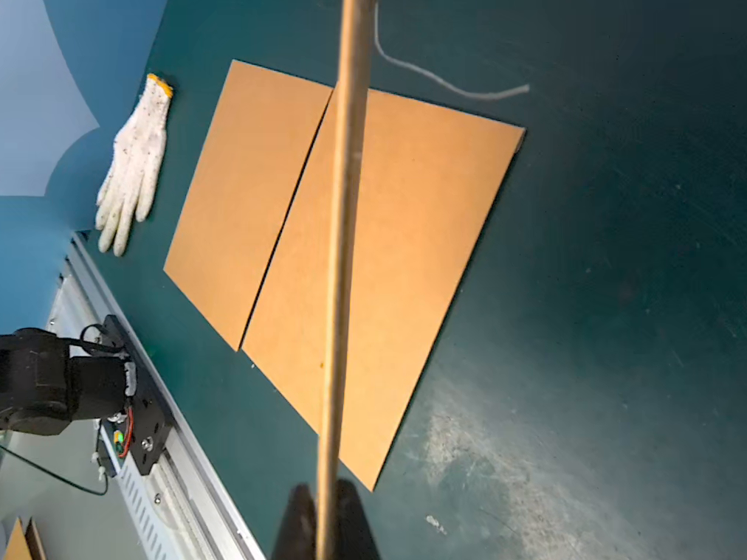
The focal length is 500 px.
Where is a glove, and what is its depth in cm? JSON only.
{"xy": [127, 190], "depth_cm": 66.9}
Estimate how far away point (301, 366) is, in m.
0.392
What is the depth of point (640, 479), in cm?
22.8
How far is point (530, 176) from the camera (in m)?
0.290
